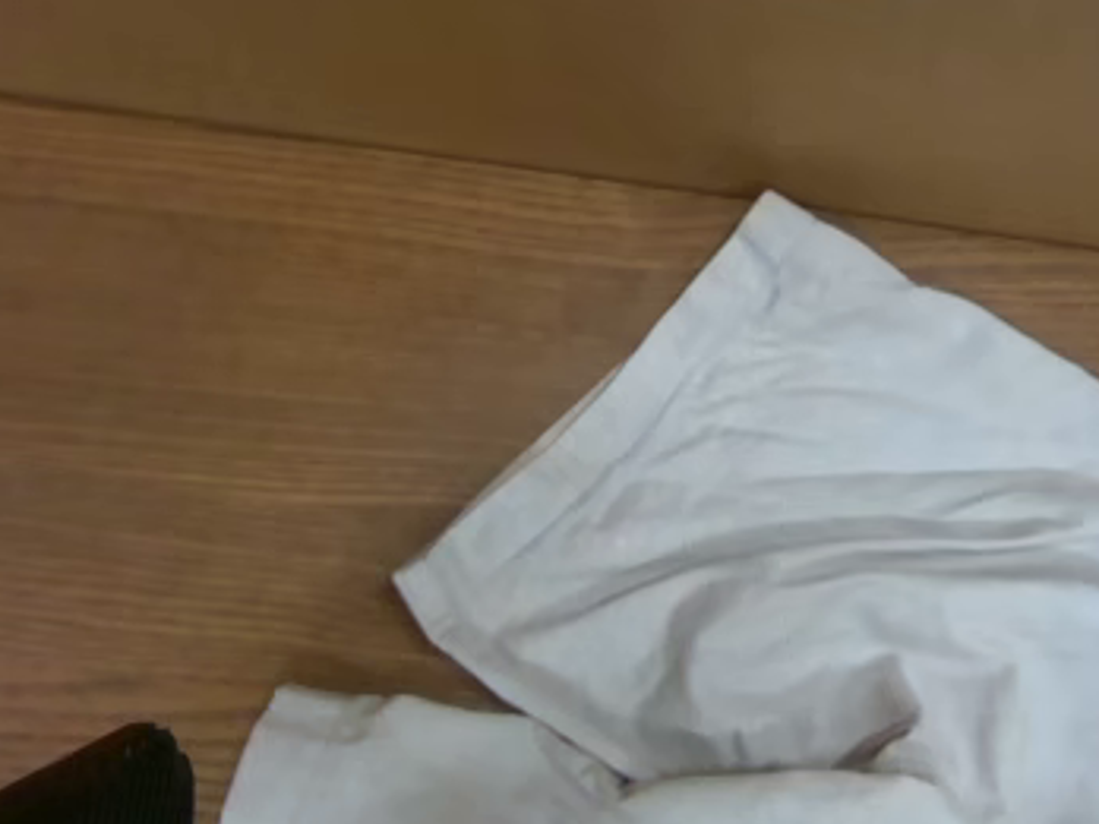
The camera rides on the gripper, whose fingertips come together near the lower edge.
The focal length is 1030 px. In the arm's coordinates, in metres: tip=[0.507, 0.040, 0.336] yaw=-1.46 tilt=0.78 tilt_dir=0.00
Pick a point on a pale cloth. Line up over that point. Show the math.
Pale cloth: at (863, 591)
Where the gripper would land: (586, 766)
Offset right in the image ≈ 0.117 m
Offset up in the image ≈ 0.075 m
Image right, in the arm's axes = (cos(yaw), sin(yaw)) = (cos(-1.46), sin(-1.46)) = (0.111, -0.994)
Image up, in the arm's axes = (-sin(yaw), cos(yaw)) = (0.994, 0.111)
Move = offset right × image right + offset up × image up = 0.117 × (0.111, -0.994) + 0.075 × (0.994, 0.111) = (0.088, -0.108) m
Target = tip + move = (0.507, 0.040) + (0.088, -0.108) = (0.595, -0.068) m
Distance to move = √(0.088² + (-0.108)²) = 0.139 m
Already lined up (within 0.02 m)? 0.139 ≥ 0.02, so no
